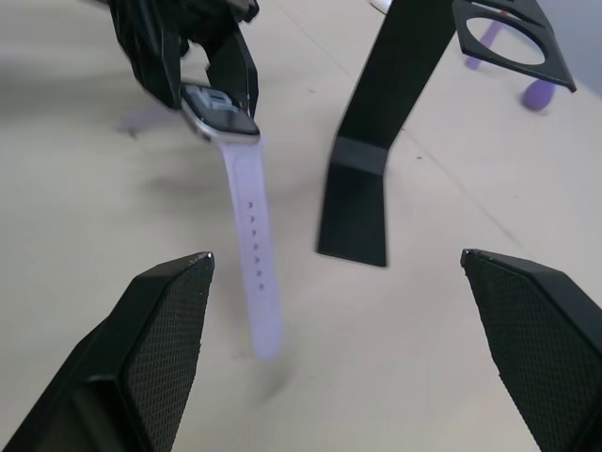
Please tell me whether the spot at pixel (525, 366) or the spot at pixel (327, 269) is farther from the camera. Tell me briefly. The spot at pixel (327, 269), by depth.
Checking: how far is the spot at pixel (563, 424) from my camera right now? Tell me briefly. I'd estimate 2.5 in.
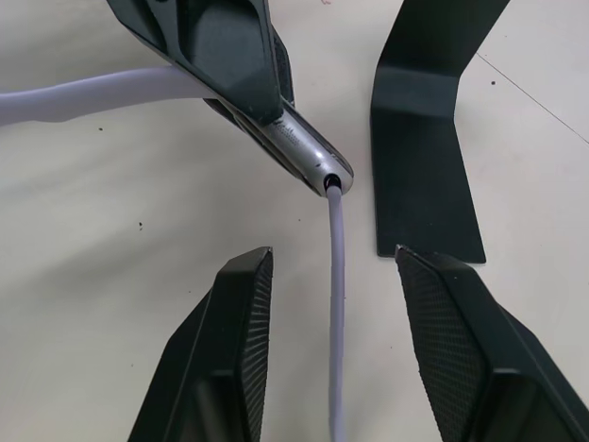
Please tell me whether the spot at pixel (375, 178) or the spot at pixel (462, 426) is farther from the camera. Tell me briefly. The spot at pixel (375, 178), by depth.
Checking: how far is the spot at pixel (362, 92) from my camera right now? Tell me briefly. I'd estimate 9.1 in.
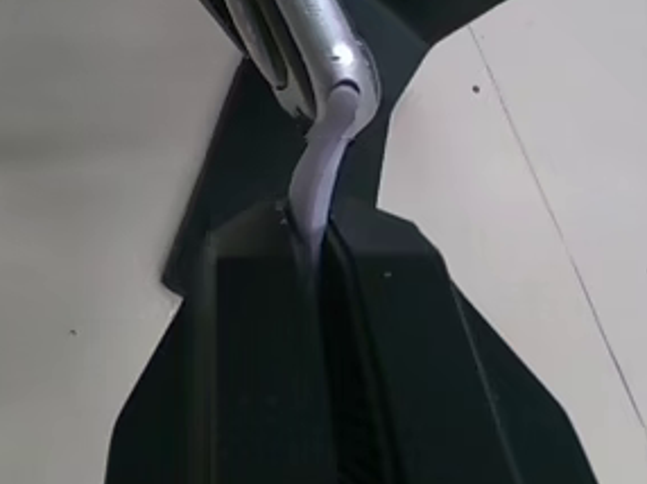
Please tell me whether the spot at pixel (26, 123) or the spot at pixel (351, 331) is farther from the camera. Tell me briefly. The spot at pixel (26, 123), by depth.
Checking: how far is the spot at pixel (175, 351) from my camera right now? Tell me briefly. I'd estimate 2.9 in.
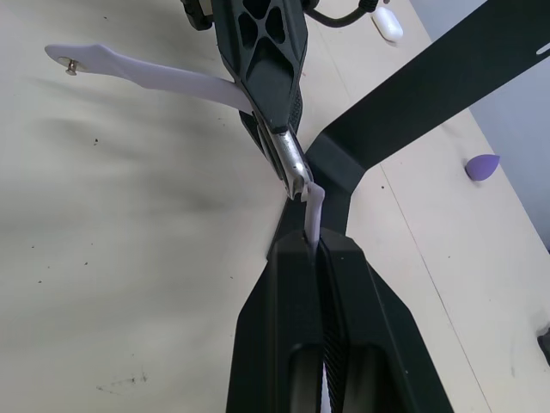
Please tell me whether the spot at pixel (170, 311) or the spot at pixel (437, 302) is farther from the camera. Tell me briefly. The spot at pixel (437, 302), by depth.
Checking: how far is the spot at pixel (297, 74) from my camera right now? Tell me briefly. I'd estimate 4.2 in.
